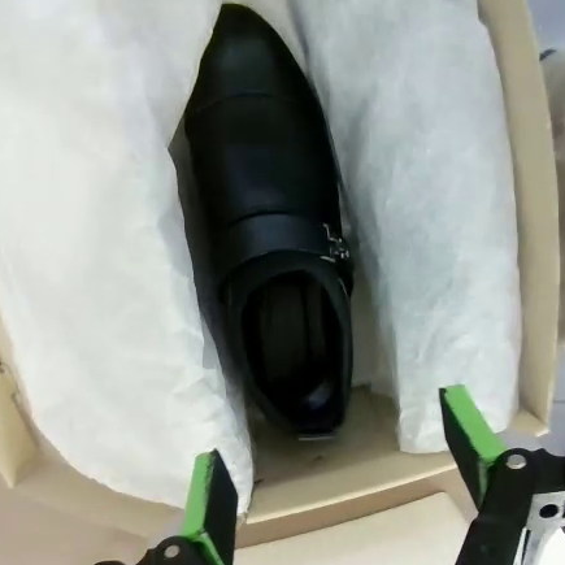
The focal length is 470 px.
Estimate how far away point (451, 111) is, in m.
0.209
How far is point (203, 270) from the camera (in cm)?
25.3
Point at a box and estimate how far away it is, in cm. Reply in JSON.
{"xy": [317, 486], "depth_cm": 27.2}
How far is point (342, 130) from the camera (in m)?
0.226
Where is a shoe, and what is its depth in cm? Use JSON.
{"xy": [256, 130], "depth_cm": 22.5}
